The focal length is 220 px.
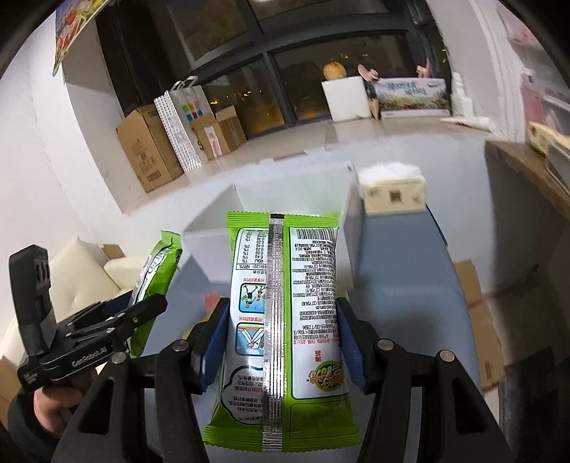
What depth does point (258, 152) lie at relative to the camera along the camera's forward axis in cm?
68.4

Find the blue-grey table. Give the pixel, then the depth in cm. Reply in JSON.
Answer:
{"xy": [403, 271], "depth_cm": 29.8}

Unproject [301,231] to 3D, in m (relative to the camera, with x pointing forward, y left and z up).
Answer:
(0.143, -0.013, 0.010)

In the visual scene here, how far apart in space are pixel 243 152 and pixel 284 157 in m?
0.300

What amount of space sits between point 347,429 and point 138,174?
3.874 feet

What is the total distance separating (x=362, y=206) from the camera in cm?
42.8

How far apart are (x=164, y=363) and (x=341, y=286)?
278 millimetres

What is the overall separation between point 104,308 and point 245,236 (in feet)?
0.648

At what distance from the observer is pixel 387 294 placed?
27.8 centimetres

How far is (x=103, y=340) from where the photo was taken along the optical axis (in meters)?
0.107

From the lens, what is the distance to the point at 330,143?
0.509 metres

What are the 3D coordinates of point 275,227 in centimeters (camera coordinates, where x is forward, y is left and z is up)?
(14.6, 0.3, 1.3)

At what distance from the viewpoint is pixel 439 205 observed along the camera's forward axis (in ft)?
1.648

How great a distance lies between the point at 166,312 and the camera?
15.51 inches

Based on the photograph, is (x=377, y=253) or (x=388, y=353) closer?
(x=388, y=353)

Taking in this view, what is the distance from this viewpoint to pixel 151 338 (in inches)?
13.58

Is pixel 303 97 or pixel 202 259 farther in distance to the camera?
pixel 303 97

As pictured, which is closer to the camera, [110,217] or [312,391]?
[312,391]

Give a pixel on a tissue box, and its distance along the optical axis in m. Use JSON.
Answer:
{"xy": [392, 192], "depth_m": 0.380}
